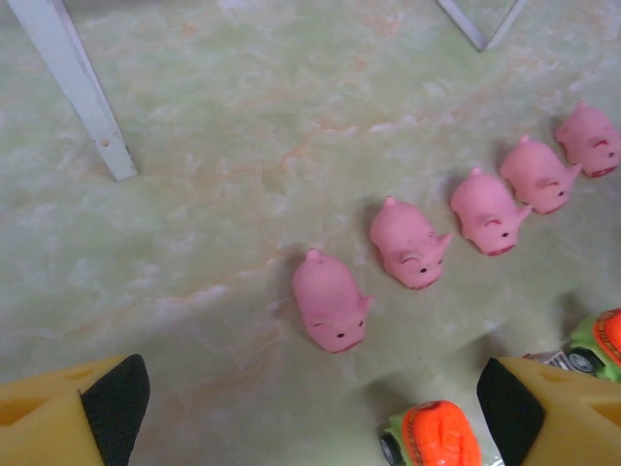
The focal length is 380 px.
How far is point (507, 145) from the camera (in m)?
0.264
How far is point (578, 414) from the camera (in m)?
0.063
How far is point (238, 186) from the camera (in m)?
0.219
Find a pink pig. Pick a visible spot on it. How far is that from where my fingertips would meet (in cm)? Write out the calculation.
Where the fingertips would meet: at (314, 352), depth ~ 9.5 cm
Pink pig: at (408, 243), depth ~ 19.2 cm
Ahead = object depth - fingertip depth = 19.2 - 9.5 = 9.7 cm
Right of the fingertips ~ 4.9 cm
Down from the fingertips ~ -2.4 cm
Straight-line distance = sqrt(ahead**2 + right**2 + down**2) = sqrt(9.7**2 + 4.9**2 + (-2.4)**2) = 11.1 cm
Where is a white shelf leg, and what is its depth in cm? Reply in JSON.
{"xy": [44, 18], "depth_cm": 12.3}
